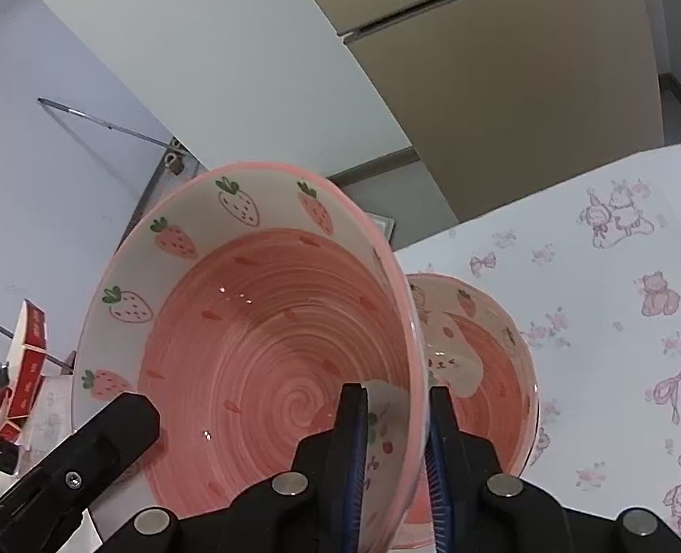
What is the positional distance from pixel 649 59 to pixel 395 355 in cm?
83.0

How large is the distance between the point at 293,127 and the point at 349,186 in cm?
32.7

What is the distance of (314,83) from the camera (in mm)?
1378

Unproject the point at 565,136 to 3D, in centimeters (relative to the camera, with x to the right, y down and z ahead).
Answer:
(44.7, -28.6, 79.0)

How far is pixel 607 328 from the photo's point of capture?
0.22 metres

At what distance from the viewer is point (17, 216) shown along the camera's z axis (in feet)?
6.88

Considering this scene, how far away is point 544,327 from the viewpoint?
0.24m

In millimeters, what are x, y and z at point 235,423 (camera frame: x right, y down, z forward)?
(-39, 53, 154)

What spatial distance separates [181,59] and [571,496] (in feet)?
5.11

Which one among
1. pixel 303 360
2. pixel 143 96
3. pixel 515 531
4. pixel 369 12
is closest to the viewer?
pixel 515 531

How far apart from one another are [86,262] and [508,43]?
8.648 feet

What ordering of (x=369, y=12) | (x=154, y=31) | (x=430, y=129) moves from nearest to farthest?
(x=369, y=12) < (x=430, y=129) < (x=154, y=31)

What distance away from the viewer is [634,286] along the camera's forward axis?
0.22 meters

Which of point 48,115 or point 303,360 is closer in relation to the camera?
point 303,360

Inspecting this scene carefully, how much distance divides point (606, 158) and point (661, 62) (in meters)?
0.66

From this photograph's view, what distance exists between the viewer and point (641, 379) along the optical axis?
0.19 m

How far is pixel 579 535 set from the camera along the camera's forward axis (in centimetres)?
6.2

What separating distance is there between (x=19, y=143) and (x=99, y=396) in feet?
9.35

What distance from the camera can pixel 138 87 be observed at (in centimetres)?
142.0

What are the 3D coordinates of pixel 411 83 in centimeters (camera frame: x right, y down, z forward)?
(12.3, -35.1, 75.7)

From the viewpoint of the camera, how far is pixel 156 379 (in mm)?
151

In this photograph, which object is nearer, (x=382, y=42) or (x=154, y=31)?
(x=382, y=42)

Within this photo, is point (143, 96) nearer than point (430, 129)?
No
